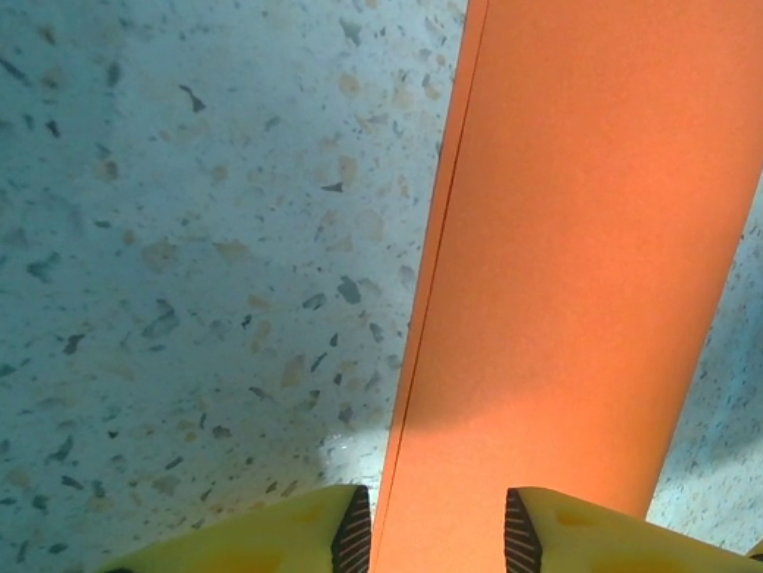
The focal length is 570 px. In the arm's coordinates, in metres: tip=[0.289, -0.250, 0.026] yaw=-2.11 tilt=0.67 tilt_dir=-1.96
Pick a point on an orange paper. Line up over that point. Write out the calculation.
Orange paper: at (624, 78)
Where the gripper would land: (385, 464)
Gap right in the image ≈ 0.057 m
Gap up in the image ≈ 0.065 m
Image right, in the arm's axes = (cos(yaw), sin(yaw)) = (cos(-2.11), sin(-2.11)) = (-0.513, -0.858)
Image up, in the arm's axes = (-sin(yaw), cos(yaw)) = (0.858, -0.513)
Move = gap right · image right + gap up · image up = 0.057 · (-0.513, -0.858) + 0.065 · (0.858, -0.513) = (0.027, -0.082) m
New position = tip + move = (0.289, -0.250) + (0.027, -0.082) = (0.316, -0.332) m
Length of the move = √(0.027² + (-0.082)²) = 0.086 m
Lined up to begin with (within 0.02 m)? 0.086 ≥ 0.02, so no
